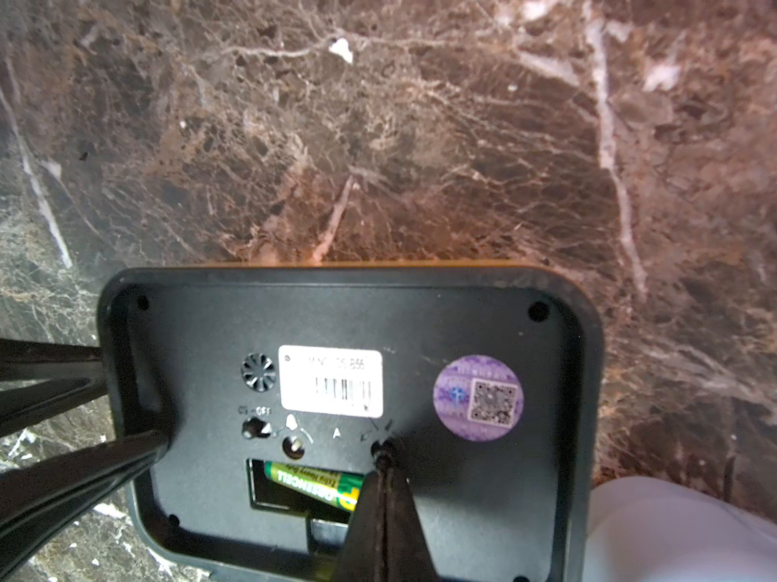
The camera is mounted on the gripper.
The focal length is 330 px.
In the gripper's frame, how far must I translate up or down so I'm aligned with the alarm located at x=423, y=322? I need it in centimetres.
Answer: up by 4.4 centimetres
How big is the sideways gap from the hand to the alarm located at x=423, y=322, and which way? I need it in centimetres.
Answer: right by 1.0 centimetres
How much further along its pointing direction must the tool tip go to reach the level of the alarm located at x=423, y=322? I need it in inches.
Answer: ~0.4 inches
